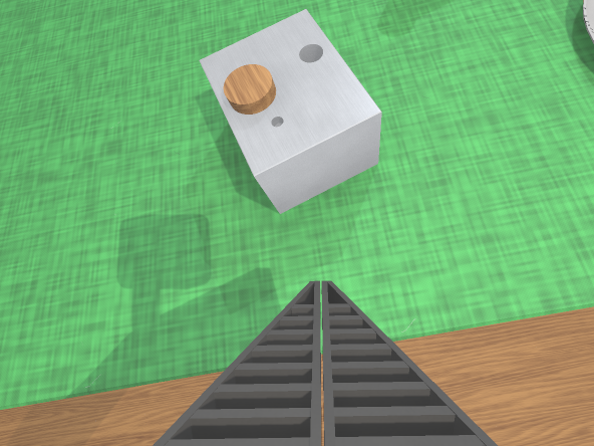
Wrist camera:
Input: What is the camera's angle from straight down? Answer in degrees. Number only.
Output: 23
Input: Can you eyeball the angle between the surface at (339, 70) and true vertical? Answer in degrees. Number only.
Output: 90
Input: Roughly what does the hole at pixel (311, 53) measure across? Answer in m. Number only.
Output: 0.015
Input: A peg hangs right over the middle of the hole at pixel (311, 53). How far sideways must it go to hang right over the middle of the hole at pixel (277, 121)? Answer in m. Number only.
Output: 0.053
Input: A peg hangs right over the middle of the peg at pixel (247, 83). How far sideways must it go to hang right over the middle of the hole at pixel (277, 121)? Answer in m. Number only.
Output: 0.027
